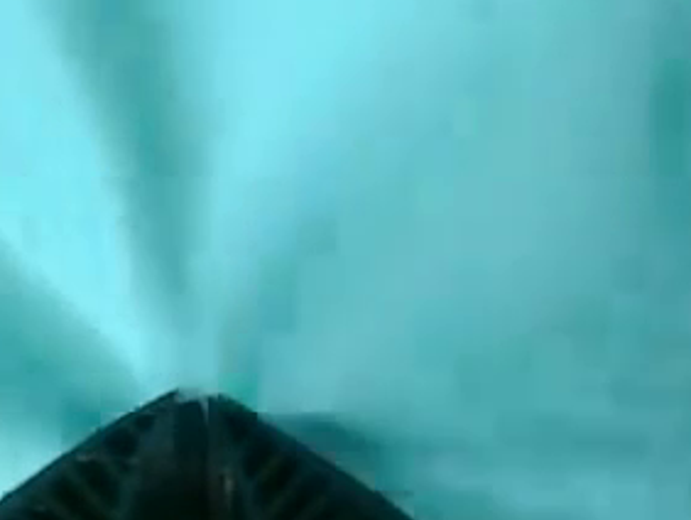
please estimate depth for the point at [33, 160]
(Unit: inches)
5.5 inches
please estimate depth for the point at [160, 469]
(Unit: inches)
4.6 inches
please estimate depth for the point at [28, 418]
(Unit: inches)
5.9 inches
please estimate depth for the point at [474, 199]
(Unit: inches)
5.4 inches
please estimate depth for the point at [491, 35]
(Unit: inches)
5.0 inches
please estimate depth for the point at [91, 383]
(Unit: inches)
5.9 inches
